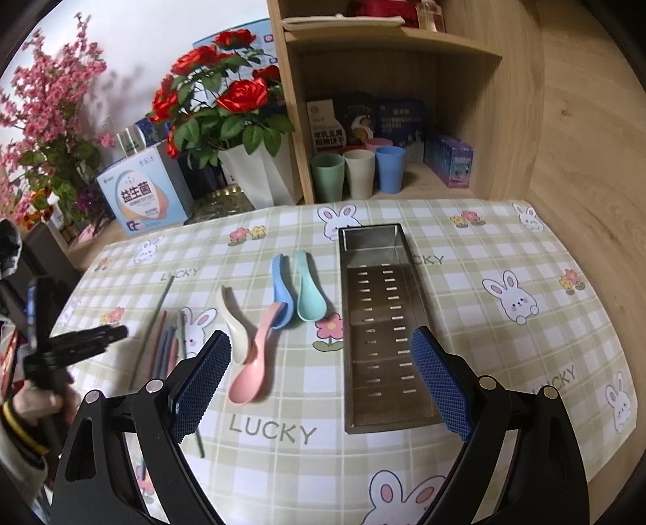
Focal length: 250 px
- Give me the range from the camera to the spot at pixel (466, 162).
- Approx. 50.1 cm
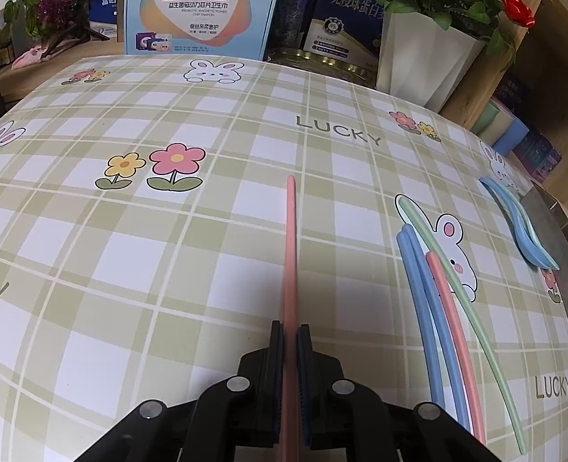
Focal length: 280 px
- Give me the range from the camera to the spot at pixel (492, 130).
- Approx. 42.9 cm
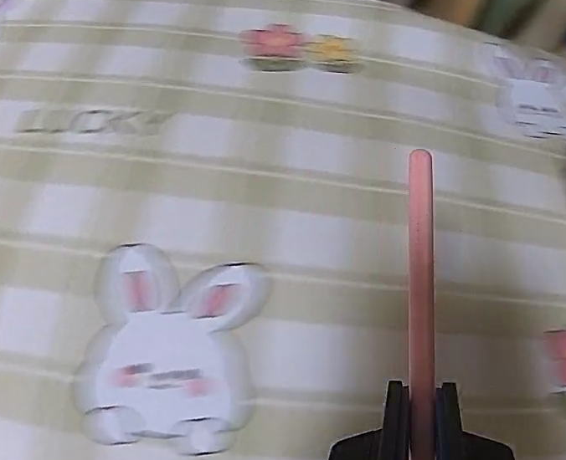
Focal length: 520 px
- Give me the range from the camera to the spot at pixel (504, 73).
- Approx. 35.8 cm
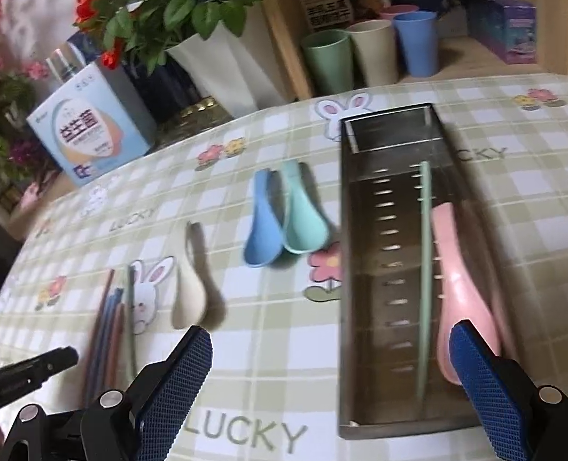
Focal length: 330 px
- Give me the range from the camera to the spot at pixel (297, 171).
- Approx. 32.0 cm
